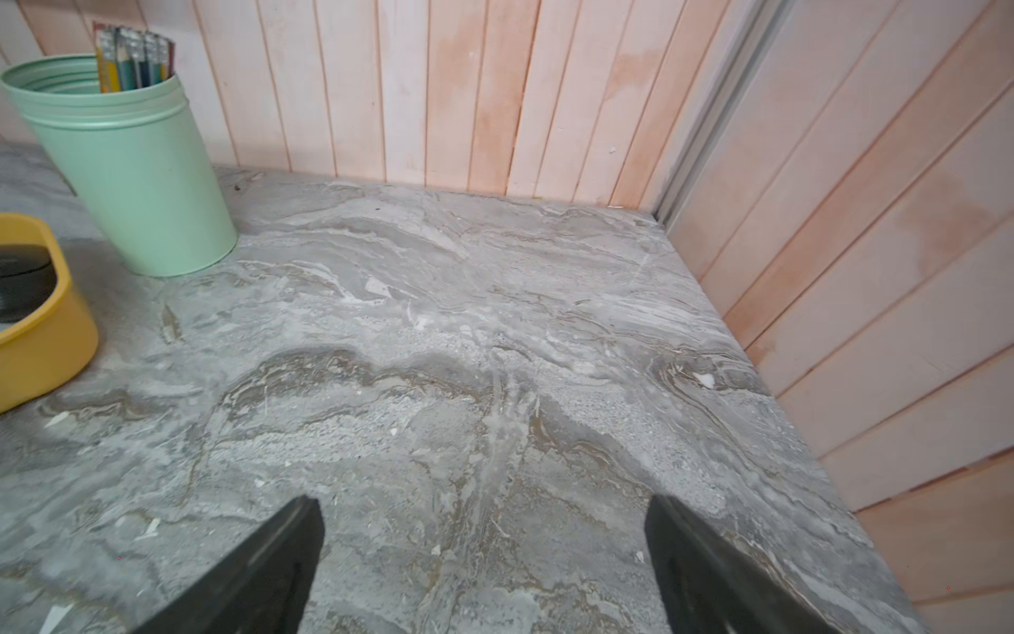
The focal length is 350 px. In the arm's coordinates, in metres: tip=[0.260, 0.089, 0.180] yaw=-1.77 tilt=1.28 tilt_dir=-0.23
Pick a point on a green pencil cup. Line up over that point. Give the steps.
Green pencil cup: pixel (121, 141)
Spot straight below the gripper: (459, 627)
Gap right in the picture ≈ -0.295 m
Gap up in the picture ≈ 0.258 m
Picture right, in the arm's axes = (cos(yaw), sin(yaw)) = (cos(-1.77), sin(-1.77)) = (-0.198, -0.980)
Picture up, in the arm's axes = (-sin(yaw), cos(yaw)) = (0.980, -0.198)
Move = gap right × picture right + gap up × picture up = -0.295 × (-0.198, -0.980) + 0.258 × (0.980, -0.198) = (0.311, 0.238) m
Goal = tip + move = (0.260, 0.089) + (0.311, 0.238) = (0.571, 0.327) m
Length of the move = √(0.311² + 0.238²) = 0.392 m
Already lined up (within 0.02 m)? 0.392 ≥ 0.02, so no
